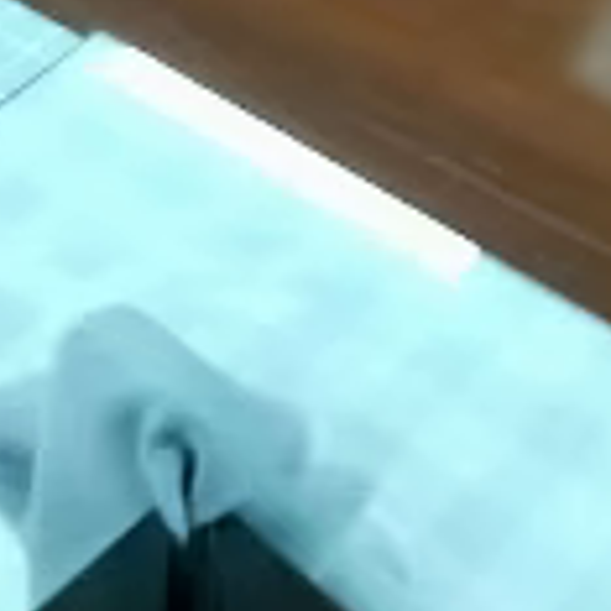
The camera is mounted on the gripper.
additional distance point column 331, row 430 beyond point column 201, row 571 (mm) ... 506
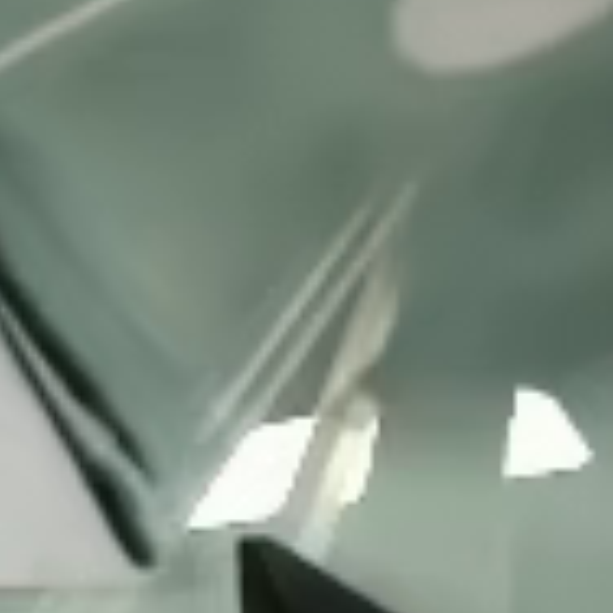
additional distance point column 374, row 498 beyond point column 498, row 296 (mm) ... 27
